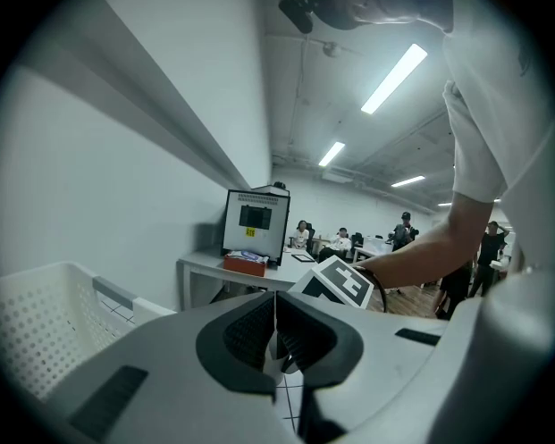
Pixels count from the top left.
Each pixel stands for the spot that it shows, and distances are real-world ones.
The direct distance between point (299, 177) and point (241, 192) works out to 407 cm.
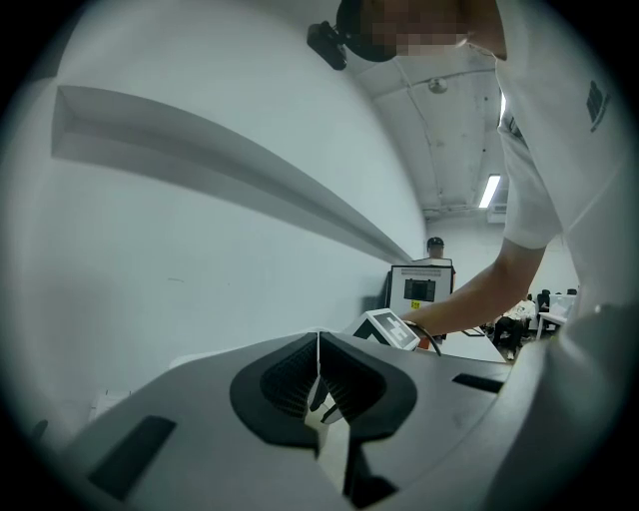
The direct distance between point (439, 223) and point (328, 305) works out to 454 cm.
